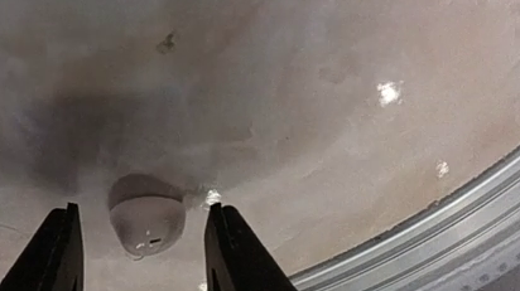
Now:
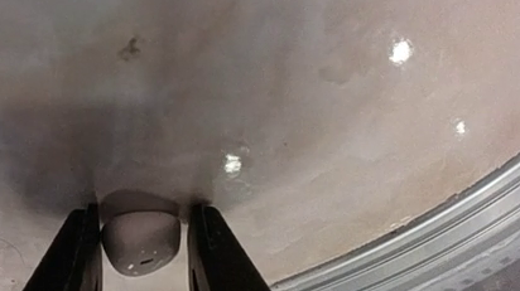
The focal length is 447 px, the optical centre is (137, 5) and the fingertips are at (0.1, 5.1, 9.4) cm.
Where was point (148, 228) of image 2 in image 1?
[156, 211]
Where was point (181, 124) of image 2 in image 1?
[198, 115]
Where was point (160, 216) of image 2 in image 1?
[168, 201]
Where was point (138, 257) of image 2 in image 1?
[146, 237]
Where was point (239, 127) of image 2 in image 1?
[248, 121]
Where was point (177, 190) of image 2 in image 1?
[185, 178]
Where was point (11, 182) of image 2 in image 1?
[36, 167]
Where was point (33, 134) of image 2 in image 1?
[66, 120]
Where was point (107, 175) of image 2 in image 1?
[125, 161]
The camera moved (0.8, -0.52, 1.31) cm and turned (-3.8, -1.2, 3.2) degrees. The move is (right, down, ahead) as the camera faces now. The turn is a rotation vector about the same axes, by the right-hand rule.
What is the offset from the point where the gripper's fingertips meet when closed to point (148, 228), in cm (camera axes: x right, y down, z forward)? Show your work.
Match in image 1: (156, 211)
Lens distortion: large, but it mostly cancels out here
With the camera's turn undone = (156, 211) rotated by (3.8, 1.2, -3.2) degrees = (175, 175)
Parallax in y = 175 - 228 = -53 px
Pixels from centre = 175 - 5 = 170 px
Depth = (focal length × move down - pixels from centre × move ahead) / parallax = (447 × (-0.52) - 170 × 1.31) / (-53) = (-232.44 - 222.7) / (-53) = -455.14 / (-53) = 8.6 cm
Right of the camera ≈ 0.2 cm
Down from the camera ≈ 4.7 cm
Offset = (right, down, depth) - fingertips = (0.2, 4.7, 8.6) - (0.1, 5.1, 9.4) = (0.1, -0.4, -0.8) cm
If I closed now, would that point be between the fingertips? yes
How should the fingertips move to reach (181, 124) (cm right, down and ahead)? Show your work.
Match in image 1: (198, 115)
Lens distortion: small
With the camera's turn undone = (198, 115) rotated by (3.8, 1.2, -3.2) degrees = (212, 81)
Parallax in y = 81 - 124 = -43 px
Pixels from centre = 81 - 5 = 76 px
Depth = (focal length × move down - pixels from centre × move ahead) / parallax = (447 × (-0.52) - 76 × 1.31) / (-43) = (-232.44 - 99.56) / (-43) = -332 / (-43) = 7.7 cm
Right of the camera = (x - centre x) × depth / focal length = (181 - 137) × 7.7 / 447 = 0.8 cm
Down from the camera = (y - centre y) × depth / focal length = (124 - 5) × 7.7 / 447 = 2.0 cm
Offset = (right, down, depth) - fingertips = (0.8, 2.0, 7.7) - (0.1, 5.1, 9.4) = (0.7, -3.1, -1.7) cm
If I closed now, would that point be between the fingertips? no
